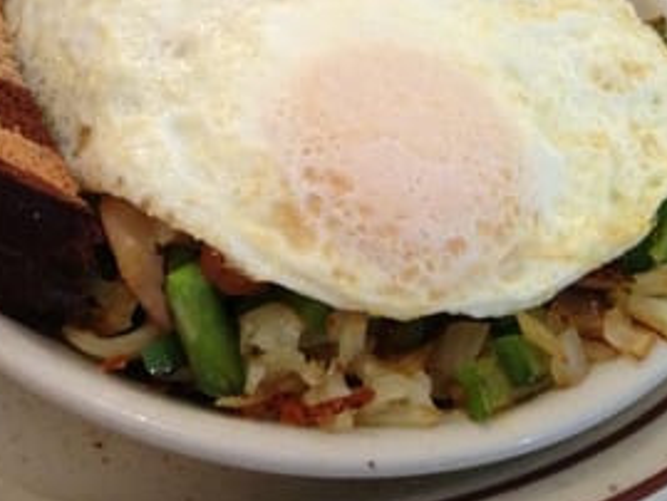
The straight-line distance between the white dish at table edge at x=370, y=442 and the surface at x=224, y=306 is 1.7 in.
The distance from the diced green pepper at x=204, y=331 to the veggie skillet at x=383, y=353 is 1.5 in.
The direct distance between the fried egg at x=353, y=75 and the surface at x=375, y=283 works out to 1.9 in.
